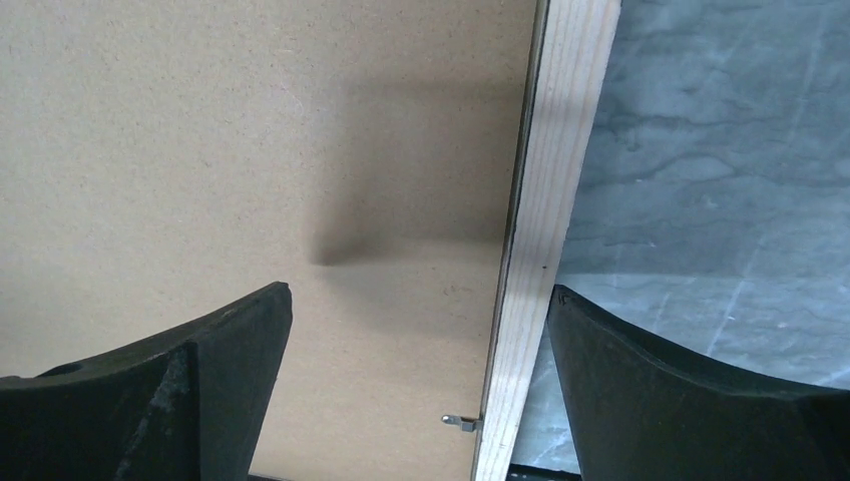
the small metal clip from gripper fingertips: 96 mm.
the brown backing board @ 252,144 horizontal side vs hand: Left.
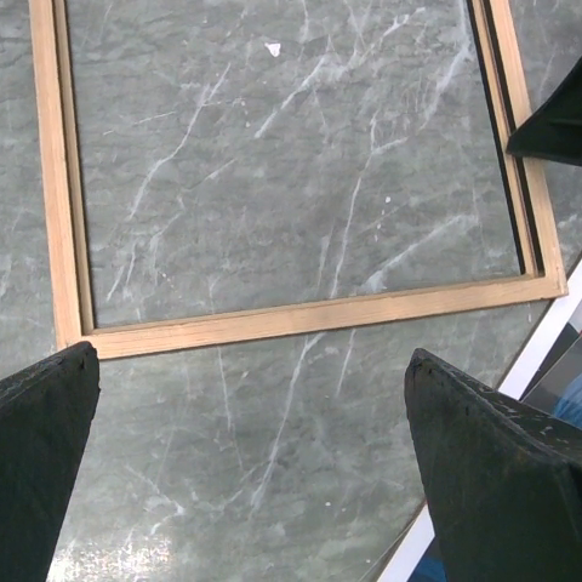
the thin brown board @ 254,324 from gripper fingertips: 195 mm.
